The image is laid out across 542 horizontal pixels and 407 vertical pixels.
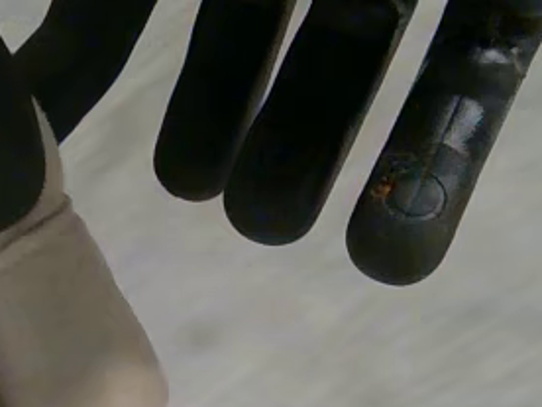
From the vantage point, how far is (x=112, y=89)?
65.9 cm

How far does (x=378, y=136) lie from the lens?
0.61 metres

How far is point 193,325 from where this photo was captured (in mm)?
626

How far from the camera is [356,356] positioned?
1.964 ft

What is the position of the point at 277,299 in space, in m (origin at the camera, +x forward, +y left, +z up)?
(0.615, -0.004, -0.076)

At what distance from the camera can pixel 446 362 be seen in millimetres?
585

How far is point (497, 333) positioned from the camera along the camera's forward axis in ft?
1.90

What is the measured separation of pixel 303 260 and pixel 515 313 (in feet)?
0.52

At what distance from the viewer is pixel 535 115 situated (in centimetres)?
59.1

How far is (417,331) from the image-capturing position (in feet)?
1.94

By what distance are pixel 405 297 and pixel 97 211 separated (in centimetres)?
26.3

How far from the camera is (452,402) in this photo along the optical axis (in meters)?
0.58

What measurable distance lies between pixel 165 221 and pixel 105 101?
11.8 centimetres

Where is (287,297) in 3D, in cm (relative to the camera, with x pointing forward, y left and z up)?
(61.3, -1.2, -7.5)

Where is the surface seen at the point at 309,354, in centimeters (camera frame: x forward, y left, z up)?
(60.5, -2.9, -11.8)
